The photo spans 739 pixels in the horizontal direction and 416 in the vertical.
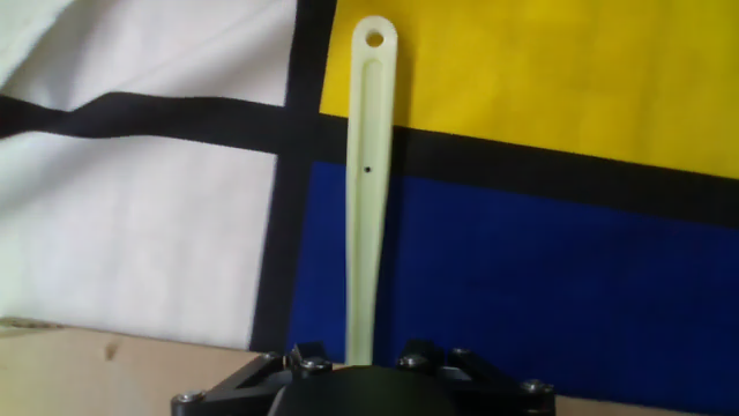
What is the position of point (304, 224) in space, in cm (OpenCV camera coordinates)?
(-3.8, 1.2, 29.1)

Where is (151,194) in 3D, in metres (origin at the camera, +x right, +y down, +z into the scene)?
(-0.124, -0.005, 0.293)

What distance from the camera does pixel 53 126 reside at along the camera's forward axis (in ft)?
0.946

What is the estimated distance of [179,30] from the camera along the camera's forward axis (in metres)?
0.290

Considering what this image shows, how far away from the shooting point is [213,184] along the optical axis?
292 millimetres

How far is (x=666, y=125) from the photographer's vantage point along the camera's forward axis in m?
0.284

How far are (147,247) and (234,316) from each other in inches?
2.46

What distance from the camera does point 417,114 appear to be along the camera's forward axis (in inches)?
11.34

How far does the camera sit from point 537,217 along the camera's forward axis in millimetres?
286

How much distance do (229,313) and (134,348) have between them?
5.4 cm

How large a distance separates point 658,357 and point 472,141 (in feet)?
0.504

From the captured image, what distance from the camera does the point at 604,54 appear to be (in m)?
0.285

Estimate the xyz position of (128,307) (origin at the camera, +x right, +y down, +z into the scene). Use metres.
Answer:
(-0.137, 0.058, 0.293)

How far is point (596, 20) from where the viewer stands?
0.936 ft

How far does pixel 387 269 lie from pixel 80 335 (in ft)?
0.568

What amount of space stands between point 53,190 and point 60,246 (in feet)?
0.105

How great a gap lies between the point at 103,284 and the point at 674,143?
324mm

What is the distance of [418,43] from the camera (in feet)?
0.943
